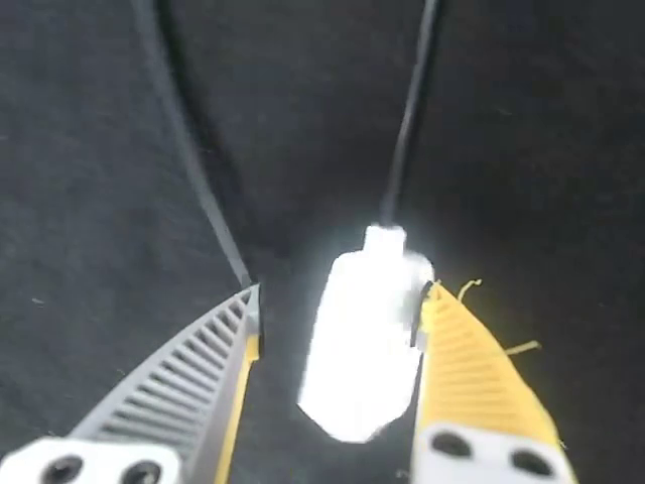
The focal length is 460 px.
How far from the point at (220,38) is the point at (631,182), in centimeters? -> 11.9 centimeters
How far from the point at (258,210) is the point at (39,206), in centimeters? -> 5.9 centimeters
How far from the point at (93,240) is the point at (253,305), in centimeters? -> 5.2 centimeters
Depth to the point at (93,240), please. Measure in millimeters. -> 130 millimeters
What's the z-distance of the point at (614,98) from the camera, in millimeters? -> 121 millimeters
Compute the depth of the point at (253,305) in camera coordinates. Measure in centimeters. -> 11.5 centimeters
